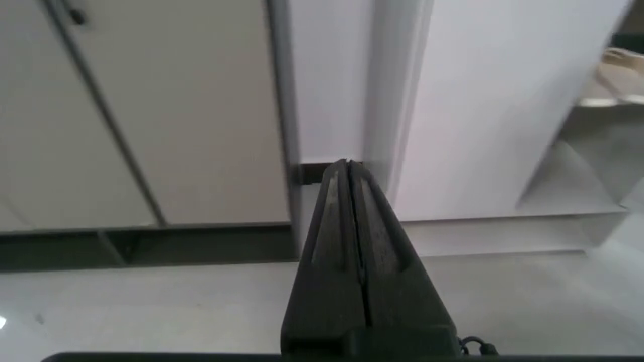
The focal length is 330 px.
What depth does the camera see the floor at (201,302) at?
Maybe 0.558 metres.
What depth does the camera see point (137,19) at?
Maybe 0.318 metres.
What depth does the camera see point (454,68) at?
Maybe 0.360 metres.
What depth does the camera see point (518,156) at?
Maybe 0.452 metres.
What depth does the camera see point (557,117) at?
Maybe 0.409 metres.
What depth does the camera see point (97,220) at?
Maybe 0.503 metres.
